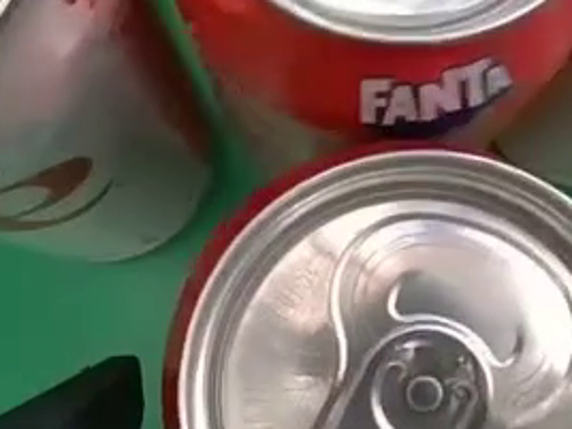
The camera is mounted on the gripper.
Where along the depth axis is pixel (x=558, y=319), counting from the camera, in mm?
77
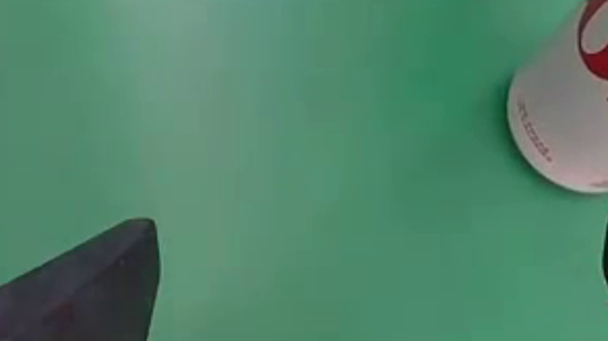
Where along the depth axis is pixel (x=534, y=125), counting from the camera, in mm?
253
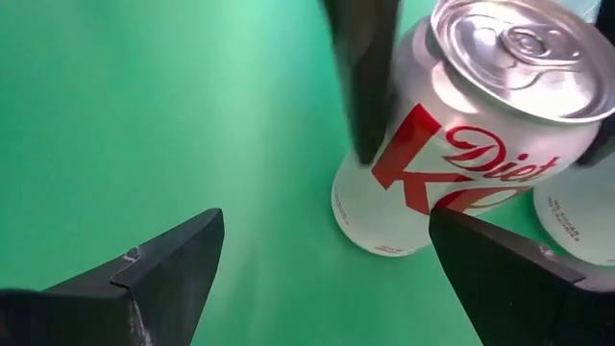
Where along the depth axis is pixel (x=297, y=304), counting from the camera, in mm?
165
